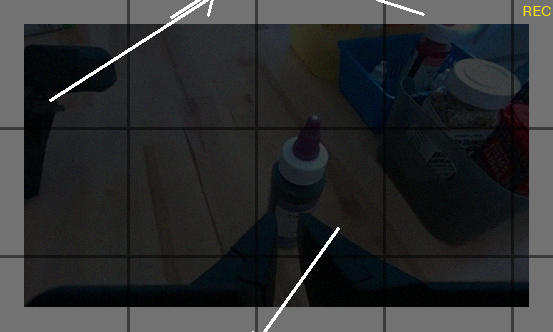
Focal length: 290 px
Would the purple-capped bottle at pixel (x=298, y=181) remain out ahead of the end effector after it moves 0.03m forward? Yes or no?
yes

